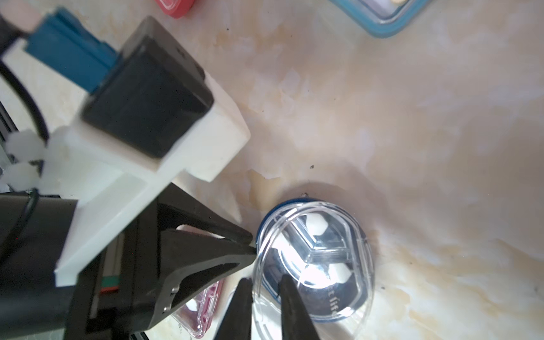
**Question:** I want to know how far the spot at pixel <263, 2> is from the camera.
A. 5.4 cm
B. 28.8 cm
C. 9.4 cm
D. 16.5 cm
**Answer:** D. 16.5 cm

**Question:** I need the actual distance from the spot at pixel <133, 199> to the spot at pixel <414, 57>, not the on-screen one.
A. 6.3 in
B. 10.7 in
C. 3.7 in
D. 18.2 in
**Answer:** A. 6.3 in

